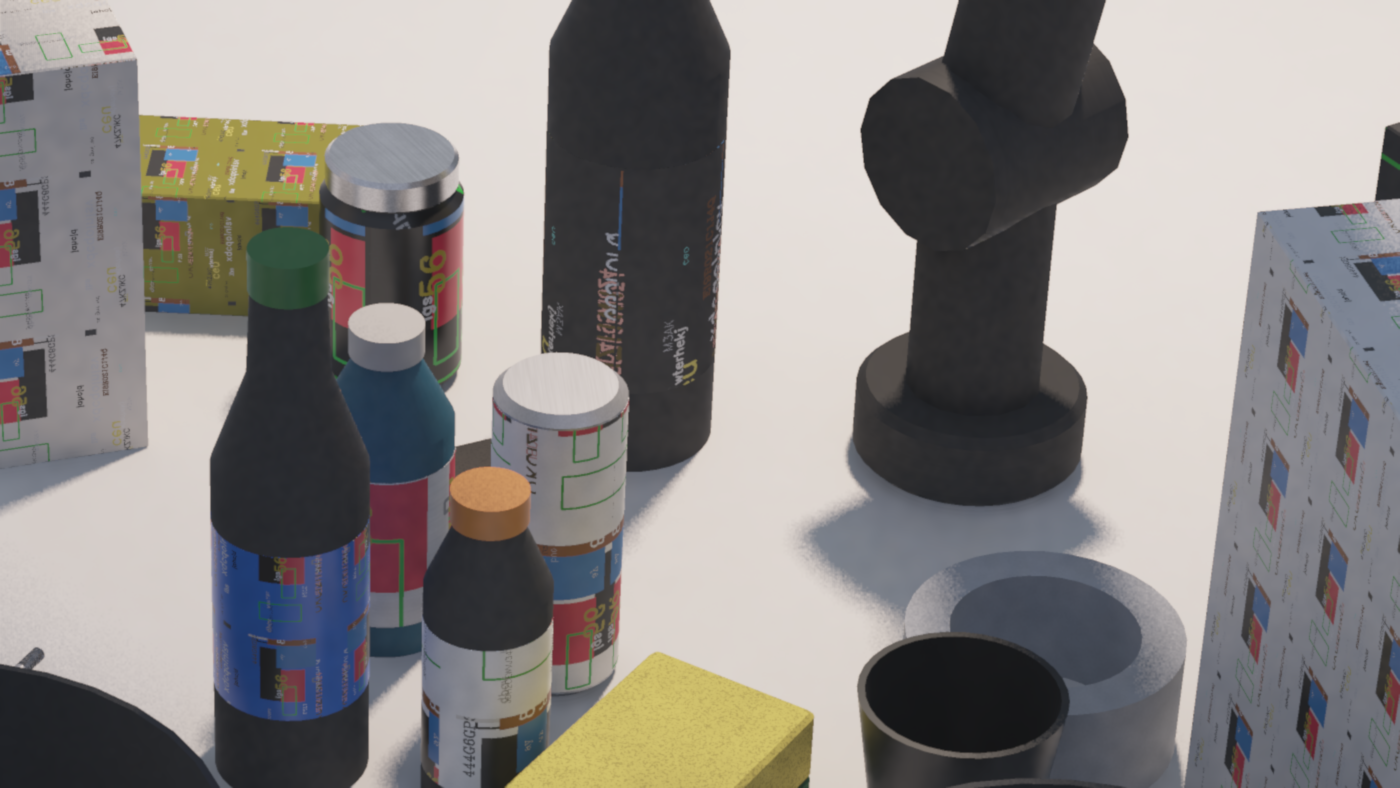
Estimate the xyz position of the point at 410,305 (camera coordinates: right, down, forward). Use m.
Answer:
(-0.126, -0.038, 1.924)

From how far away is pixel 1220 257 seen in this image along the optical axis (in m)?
2.09

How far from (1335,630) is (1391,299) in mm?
112

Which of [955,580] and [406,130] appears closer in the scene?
[955,580]

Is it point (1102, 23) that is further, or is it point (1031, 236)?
point (1102, 23)

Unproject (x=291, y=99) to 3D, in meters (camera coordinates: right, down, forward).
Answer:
(-0.201, -0.145, 2.182)

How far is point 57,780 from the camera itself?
1693mm

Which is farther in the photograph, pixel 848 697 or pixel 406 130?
pixel 406 130

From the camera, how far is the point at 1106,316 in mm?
2041

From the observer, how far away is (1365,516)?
57.07 inches

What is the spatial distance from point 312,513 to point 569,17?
0.956 feet

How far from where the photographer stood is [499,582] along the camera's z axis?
5.404 feet

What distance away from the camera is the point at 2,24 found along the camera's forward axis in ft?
6.01

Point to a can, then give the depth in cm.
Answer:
(571, 498), 171.9 cm

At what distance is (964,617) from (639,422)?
0.661ft

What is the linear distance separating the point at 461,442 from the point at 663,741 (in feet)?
0.91

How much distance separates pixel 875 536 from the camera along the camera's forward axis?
188.1cm

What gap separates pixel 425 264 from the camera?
191.6 cm
